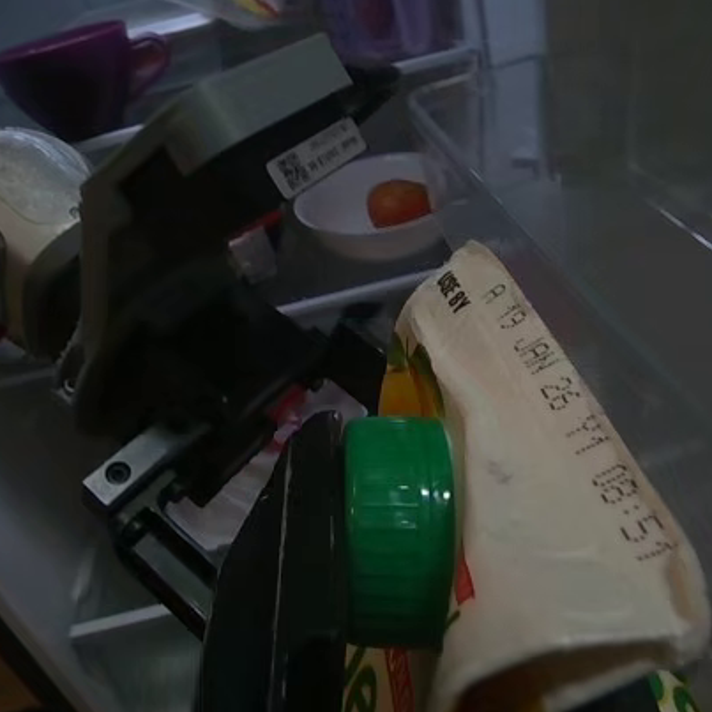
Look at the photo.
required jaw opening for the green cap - 11 millimeters.
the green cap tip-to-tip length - 24 millimeters.
